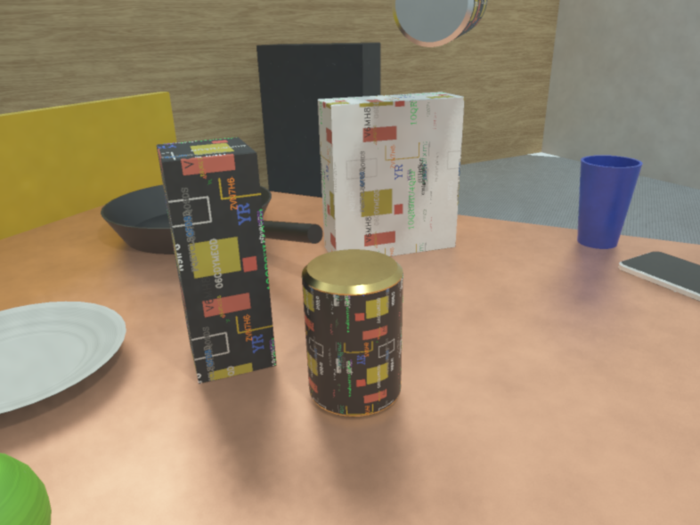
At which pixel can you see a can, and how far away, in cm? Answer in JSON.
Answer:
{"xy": [354, 331], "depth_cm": 36.7}

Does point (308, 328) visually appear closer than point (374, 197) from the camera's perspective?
Yes

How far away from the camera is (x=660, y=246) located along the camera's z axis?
2.286ft

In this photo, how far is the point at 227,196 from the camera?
395mm

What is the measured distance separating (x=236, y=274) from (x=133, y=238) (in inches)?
13.59

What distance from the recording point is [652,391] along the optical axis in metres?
0.422

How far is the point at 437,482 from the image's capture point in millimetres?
342

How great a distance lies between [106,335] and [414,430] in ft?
0.976

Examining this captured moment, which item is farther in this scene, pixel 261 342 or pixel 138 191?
pixel 138 191

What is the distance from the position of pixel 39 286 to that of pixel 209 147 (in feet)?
1.164

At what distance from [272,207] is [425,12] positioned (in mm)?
511

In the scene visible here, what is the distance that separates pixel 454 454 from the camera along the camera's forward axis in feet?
1.195

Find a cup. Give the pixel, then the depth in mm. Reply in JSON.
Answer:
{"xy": [605, 198], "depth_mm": 661}

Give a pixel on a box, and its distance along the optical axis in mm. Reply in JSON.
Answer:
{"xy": [391, 172], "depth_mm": 641}

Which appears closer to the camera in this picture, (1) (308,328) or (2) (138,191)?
(1) (308,328)

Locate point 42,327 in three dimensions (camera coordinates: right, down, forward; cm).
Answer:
(-30.2, 6.3, 52.3)

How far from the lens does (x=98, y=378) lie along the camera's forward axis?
17.90 inches

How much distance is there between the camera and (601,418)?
1.291 ft

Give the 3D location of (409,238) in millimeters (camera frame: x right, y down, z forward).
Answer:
(76, -31, 683)

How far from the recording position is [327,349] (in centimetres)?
37.9
